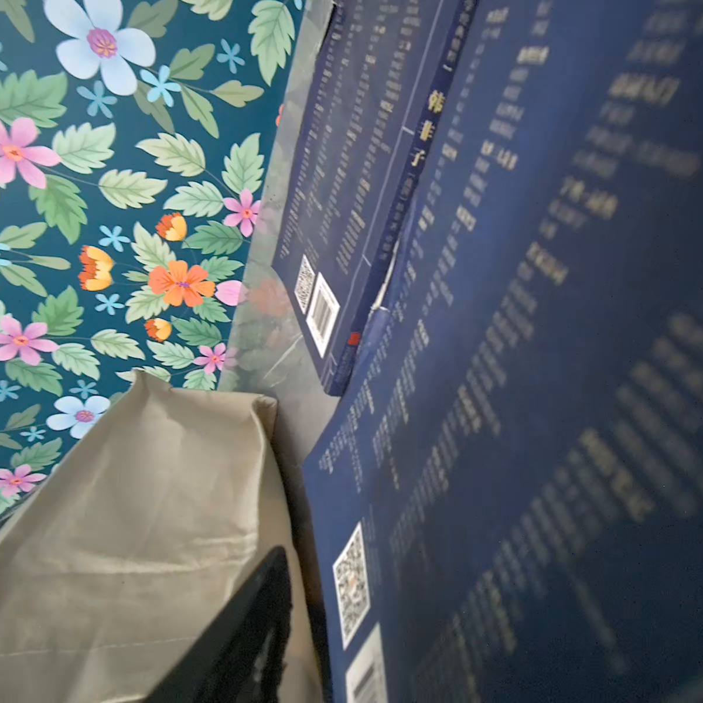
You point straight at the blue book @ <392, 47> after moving zero centimetres to the left and eleven centimetres up.
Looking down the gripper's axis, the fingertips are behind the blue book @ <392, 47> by twelve centimetres.
